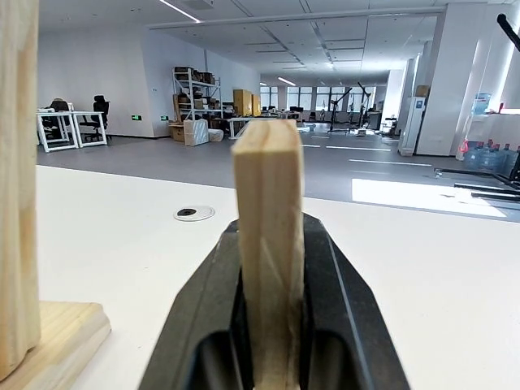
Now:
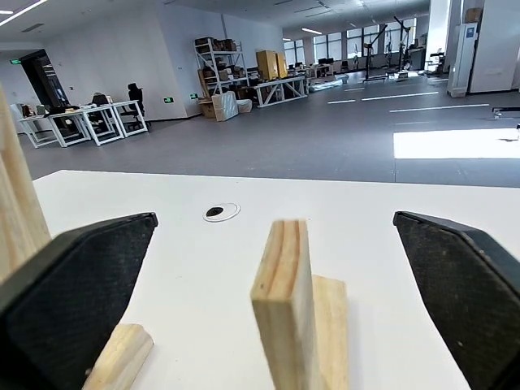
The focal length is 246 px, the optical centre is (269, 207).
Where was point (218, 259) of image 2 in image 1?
[190, 253]
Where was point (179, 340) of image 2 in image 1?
[143, 326]
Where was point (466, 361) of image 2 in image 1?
on the gripper
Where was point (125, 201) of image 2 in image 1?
[84, 194]
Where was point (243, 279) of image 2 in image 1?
hidden
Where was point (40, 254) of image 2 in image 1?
on the gripper
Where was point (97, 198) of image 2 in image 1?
[50, 189]
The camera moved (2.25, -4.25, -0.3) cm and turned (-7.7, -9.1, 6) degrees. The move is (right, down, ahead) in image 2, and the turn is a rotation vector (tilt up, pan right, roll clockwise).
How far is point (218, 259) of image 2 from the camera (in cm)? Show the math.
Match in image 1: (190, 253)
Lens distortion: small
Without the rotation = (190, 253) rotated by (7.7, 9.1, -6) degrees = (236, 224)
Shift in y = 224 − 259 = -35 px
Pixels from centre = 224 − 207 = 17 px
Depth = (focal length × move down − pixels from centre × move ahead) / shift = (246 × (-4.25) − 17 × (-0.3)) / (-35) = (-1045.5 − (-5.1)) / (-35) = -1040.4 / (-35) = 29.7 cm
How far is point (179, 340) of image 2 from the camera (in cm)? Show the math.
Match in image 1: (143, 326)
Lens distortion: small
Without the rotation = (143, 326) rotated by (7.7, 9.1, -6) degrees = (204, 291)
Shift in y = 291 − 340 = -49 px
Pixels from centre = 291 − 207 = 84 px
Depth = (focal length × move down − pixels from centre × move ahead) / shift = (246 × (-4.25) − 84 × (-0.3)) / (-49) = (-1045.5 − (-25.2)) / (-49) = -1020.3 / (-49) = 20.8 cm
